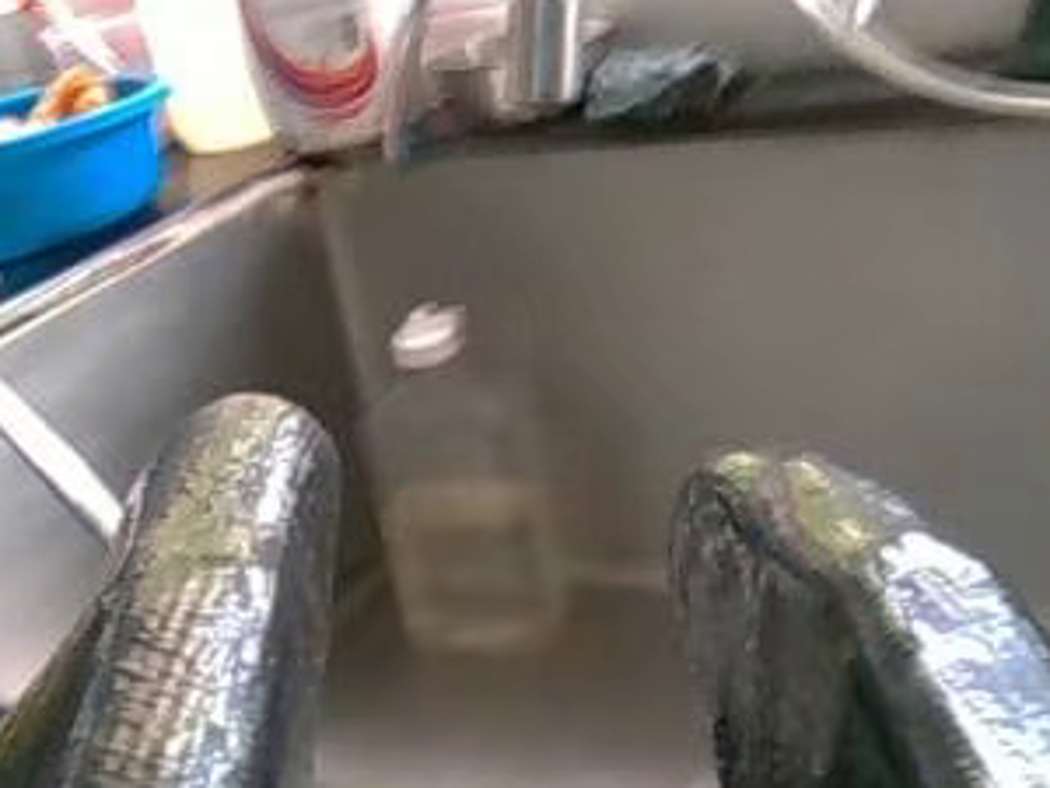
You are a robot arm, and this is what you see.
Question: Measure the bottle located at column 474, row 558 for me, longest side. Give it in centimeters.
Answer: Tip to tip, the bottle located at column 474, row 558 measures about 16.3 centimeters.

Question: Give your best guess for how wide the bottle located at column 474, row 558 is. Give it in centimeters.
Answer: The bottle located at column 474, row 558 has a width of 7.6 centimeters.

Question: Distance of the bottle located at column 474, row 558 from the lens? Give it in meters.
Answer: The distance between the lens and the bottle located at column 474, row 558 is 0.640 meters.

